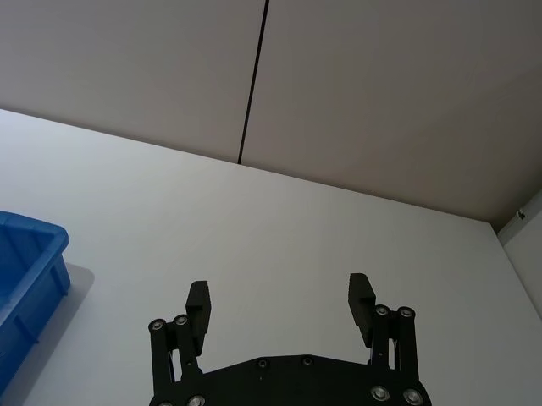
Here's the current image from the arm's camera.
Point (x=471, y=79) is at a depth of 39.8 cm.
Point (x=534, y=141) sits 44.0 cm from the camera.
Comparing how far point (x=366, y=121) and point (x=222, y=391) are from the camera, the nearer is point (x=222, y=391).
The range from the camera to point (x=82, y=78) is 46.1 cm.
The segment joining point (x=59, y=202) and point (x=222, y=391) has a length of 38.0 cm.
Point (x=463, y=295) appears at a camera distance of 41.3 cm.
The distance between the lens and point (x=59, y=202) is 39.3 cm.
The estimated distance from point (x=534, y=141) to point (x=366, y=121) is 22.4 cm.
